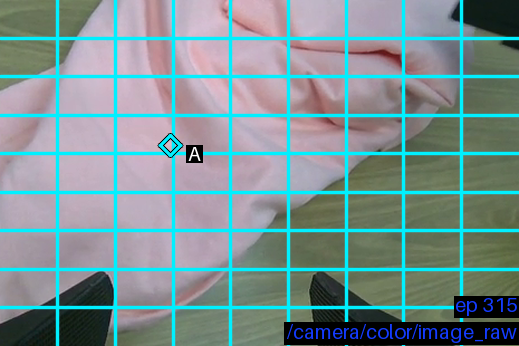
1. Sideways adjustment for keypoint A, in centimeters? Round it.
3cm to the left
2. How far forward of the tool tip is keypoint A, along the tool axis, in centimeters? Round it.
approximately 12cm
